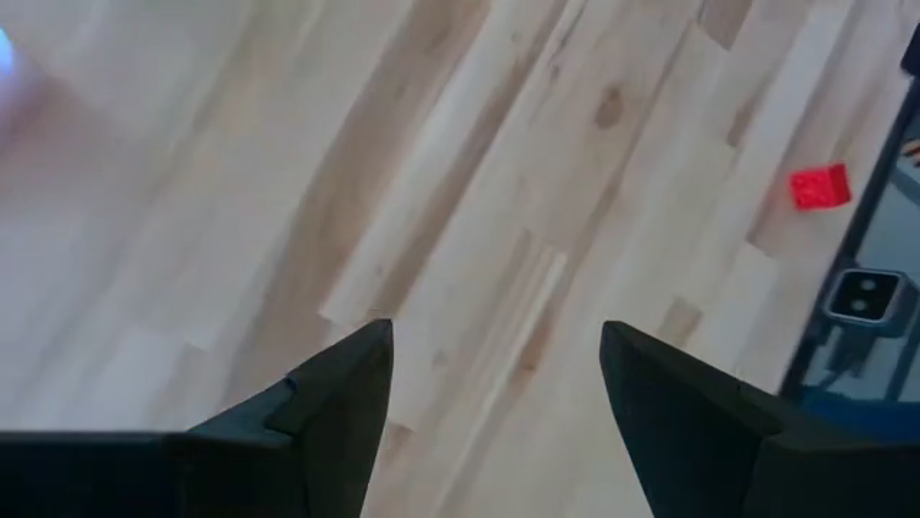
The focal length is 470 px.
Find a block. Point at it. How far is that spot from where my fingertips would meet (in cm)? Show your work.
Where the fingertips would meet: at (506, 345), depth ≈ 11.0 cm
Block: at (820, 184), depth ≈ 36.3 cm
Ahead = object depth - fingertip depth = 36.3 - 11.0 = 25.3 cm
Right of the fingertips ≈ 27.2 cm
Down from the fingertips ≈ -8.1 cm
Total distance = sqrt(ahead^2 + right^2 + down^2) = sqrt(25.3^2 + 27.2^2 + (-8.1)^2) = 38.0 cm
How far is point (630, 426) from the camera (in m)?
0.092
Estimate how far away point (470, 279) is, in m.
0.311
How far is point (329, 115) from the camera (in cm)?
28.3
